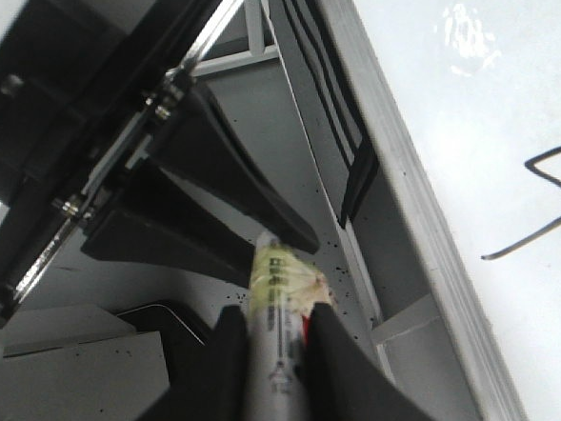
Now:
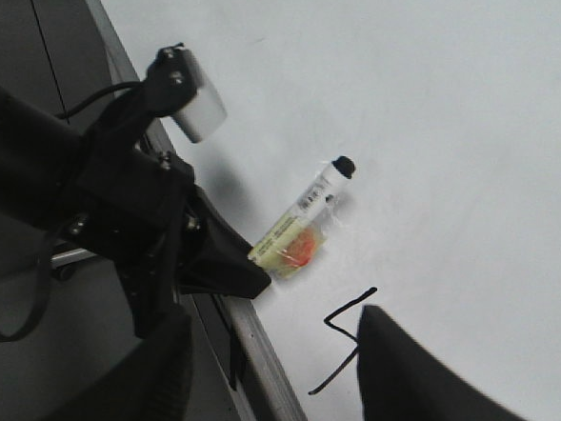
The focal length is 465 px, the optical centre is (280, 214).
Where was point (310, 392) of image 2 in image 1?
[484, 256]
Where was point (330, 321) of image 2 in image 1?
[537, 165]
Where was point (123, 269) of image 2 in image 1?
moved
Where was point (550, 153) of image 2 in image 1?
out of view
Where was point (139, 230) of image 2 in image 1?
moved
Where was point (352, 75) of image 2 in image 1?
out of view
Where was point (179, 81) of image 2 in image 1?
moved
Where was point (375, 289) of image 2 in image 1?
out of view
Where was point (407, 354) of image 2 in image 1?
on the gripper
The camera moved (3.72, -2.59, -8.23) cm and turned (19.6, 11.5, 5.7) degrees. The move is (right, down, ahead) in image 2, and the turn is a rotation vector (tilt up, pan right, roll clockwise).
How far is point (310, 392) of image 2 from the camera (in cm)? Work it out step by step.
In image 1: (484, 256)
Lens distortion: small
With the camera's turn undone = (484, 256) rotated by (-19.6, -11.5, -5.7) degrees = (403, 402)
Disparity in x = 403 − 310 = 93 px
Pixels from centre = 403 − 280 = 123 px
Depth = (focal length × move right − pixels from centre × move ahead) / disparity = (465 × 3.72 − 123 × (-8.23)) / 93 = (1729.8 − (-1012.29)) / 93 = 2742.09 / 93 = 29.5 cm
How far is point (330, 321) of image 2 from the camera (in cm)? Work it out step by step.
In image 1: (537, 165)
Lens distortion: small
With the camera's turn undone = (537, 165) rotated by (-19.6, -11.5, -5.7) degrees = (430, 304)
Disparity in x = 430 − 330 = 100 px
Pixels from centre = 430 − 280 = 150 px
Depth = (focal length × move right − pixels from centre × move ahead) / disparity = (465 × 3.72 − 150 × (-8.23)) / 100 = (1729.8 − (-1234.5)) / 100 = 2964.3 / 100 = 29.6 cm
